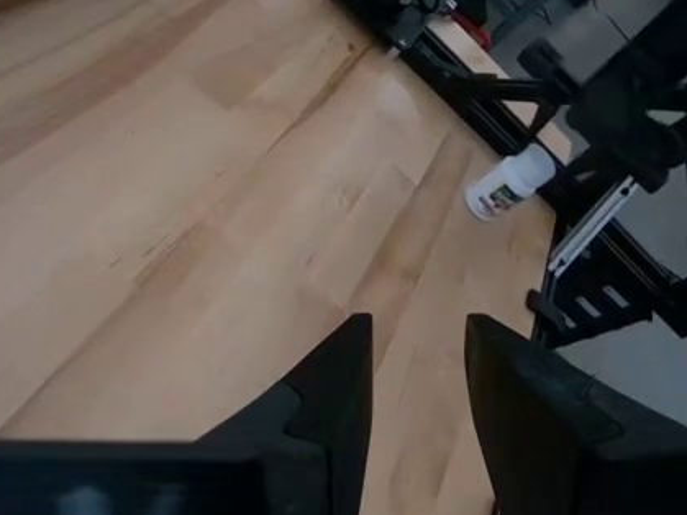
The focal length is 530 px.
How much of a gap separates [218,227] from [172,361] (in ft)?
0.361

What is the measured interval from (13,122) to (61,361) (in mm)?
166

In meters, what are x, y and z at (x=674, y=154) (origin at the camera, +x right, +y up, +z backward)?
(0.310, 0.096, -0.474)

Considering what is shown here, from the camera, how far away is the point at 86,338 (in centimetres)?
33.3

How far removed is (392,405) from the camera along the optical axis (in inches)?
17.08

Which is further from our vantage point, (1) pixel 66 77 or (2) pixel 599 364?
(2) pixel 599 364

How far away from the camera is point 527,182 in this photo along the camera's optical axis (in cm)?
55.2

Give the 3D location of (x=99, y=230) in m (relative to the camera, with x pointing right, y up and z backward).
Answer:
(-0.163, 0.018, -0.364)

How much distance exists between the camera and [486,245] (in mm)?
592

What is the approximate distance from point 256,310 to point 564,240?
434mm

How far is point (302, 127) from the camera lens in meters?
0.509

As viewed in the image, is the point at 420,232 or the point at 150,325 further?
the point at 420,232

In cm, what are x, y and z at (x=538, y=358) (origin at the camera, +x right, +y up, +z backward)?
(3.0, -1.6, -8.1)

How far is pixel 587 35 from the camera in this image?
368.7 cm

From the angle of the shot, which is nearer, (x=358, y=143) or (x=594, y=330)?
(x=358, y=143)

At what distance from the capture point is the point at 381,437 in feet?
1.363

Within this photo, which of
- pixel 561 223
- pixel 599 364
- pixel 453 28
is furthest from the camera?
pixel 599 364

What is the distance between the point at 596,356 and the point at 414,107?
5.935 ft

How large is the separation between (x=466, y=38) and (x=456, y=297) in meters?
0.437

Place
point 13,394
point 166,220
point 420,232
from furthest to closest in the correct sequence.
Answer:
point 420,232
point 166,220
point 13,394

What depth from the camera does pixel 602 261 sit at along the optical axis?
72.5 cm

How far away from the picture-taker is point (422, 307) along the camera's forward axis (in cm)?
49.8
